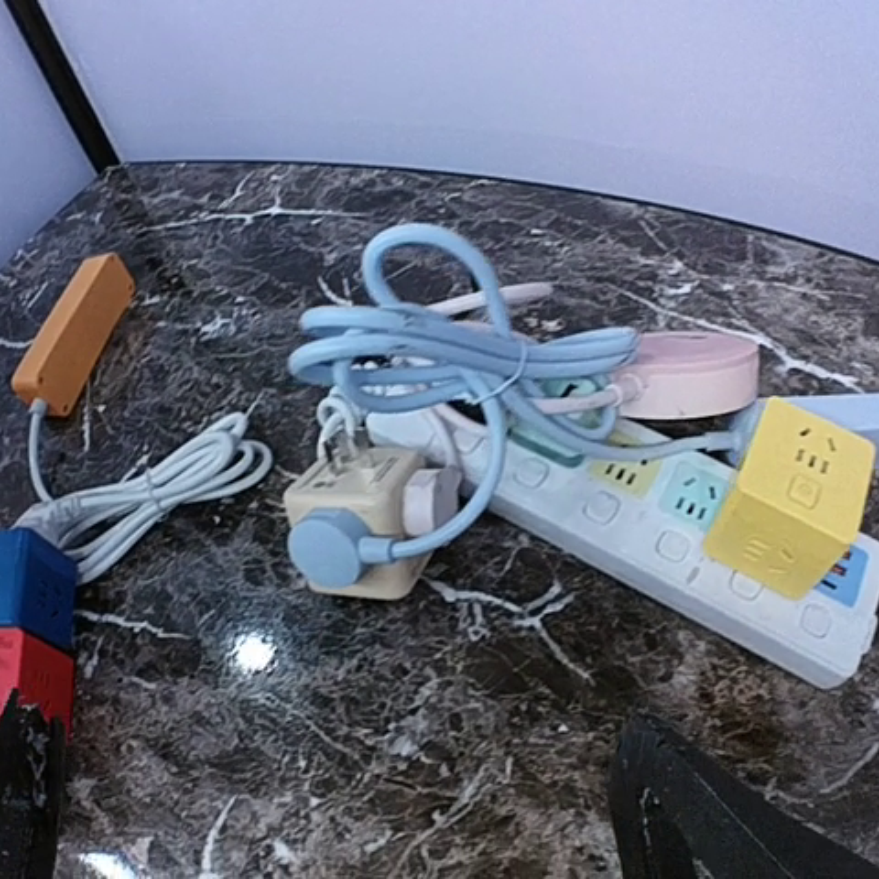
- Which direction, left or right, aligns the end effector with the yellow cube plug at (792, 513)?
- For the yellow cube plug at (792, 513), it's right.
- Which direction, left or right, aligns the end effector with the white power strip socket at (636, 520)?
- For the white power strip socket at (636, 520), it's right.
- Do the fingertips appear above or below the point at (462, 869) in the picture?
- The fingertips appear above the point at (462, 869) in the picture.
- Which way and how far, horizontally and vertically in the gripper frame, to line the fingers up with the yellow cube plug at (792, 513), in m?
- To center the yellow cube plug at (792, 513) on the tool axis, the gripper moves 0.177 metres right and 0.029 metres down.
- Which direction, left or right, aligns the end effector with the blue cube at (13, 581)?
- For the blue cube at (13, 581), it's left.
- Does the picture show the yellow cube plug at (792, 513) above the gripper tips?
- Yes.
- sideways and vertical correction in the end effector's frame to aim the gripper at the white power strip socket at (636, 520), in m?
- To center the white power strip socket at (636, 520) on the tool axis, the gripper moves 0.141 metres right and 0.073 metres down.
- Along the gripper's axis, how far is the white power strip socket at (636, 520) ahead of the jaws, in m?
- Still 0.181 metres.
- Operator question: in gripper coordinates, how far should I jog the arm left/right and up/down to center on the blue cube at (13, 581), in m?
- The sideways and vertical offset from the gripper's axis to the blue cube at (13, 581) is 0.185 metres left and 0.114 metres down.
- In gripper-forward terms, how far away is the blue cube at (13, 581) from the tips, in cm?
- Around 18.0 centimetres to go.
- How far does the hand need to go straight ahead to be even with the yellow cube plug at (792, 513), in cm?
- The yellow cube plug at (792, 513) is 11.5 centimetres ahead.
